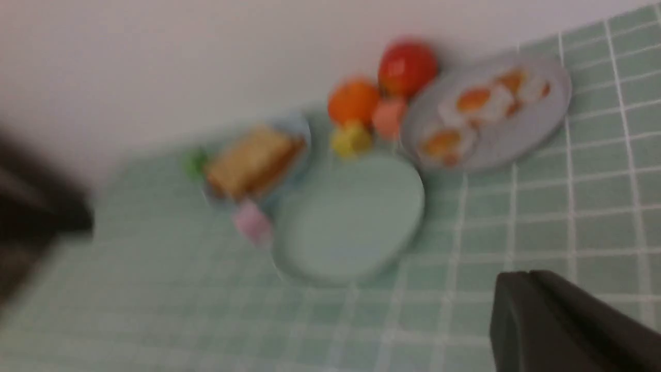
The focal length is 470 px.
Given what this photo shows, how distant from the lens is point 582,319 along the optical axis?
3.52 inches

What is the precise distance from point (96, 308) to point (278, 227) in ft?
1.08

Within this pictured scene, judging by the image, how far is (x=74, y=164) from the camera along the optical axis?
1.09 meters

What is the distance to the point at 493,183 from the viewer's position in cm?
46.0

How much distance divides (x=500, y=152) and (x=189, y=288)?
0.41 meters

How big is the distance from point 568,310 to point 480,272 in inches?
12.87

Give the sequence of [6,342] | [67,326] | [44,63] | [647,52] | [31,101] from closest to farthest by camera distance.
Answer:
[647,52] < [67,326] < [6,342] < [44,63] < [31,101]

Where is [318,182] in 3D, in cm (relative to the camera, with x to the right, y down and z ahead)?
(-2.8, -1.5, 58.4)

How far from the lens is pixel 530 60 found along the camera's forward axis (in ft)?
1.73

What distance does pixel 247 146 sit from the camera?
2.284 feet

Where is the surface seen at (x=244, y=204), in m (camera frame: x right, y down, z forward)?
(-0.133, 0.014, 0.648)

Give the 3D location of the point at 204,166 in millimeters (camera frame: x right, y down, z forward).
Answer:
(-223, -47, 769)

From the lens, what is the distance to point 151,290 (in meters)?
0.64

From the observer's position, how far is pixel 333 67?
26.71 inches

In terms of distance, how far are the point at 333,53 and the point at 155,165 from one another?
0.46 m

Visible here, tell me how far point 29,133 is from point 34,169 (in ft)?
0.55

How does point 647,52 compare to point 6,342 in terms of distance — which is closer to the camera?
point 647,52

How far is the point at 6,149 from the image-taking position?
1102 millimetres

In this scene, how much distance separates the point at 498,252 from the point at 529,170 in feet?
0.30

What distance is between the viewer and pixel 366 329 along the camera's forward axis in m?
0.43

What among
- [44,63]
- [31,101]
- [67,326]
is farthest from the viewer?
[31,101]

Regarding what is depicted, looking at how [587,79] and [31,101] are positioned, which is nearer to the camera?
[587,79]

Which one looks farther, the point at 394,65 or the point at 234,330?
the point at 394,65
